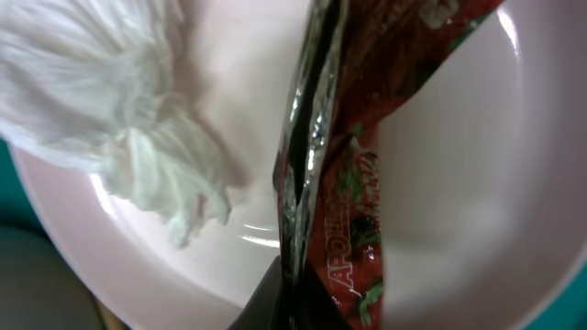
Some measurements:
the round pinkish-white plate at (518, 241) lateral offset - 73 mm to the right
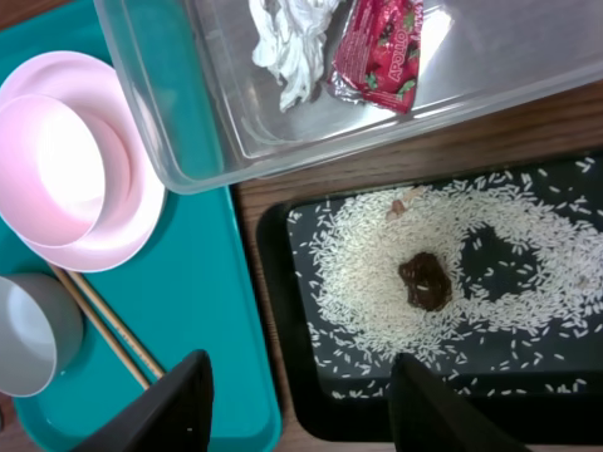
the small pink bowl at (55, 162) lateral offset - 222 mm to the left
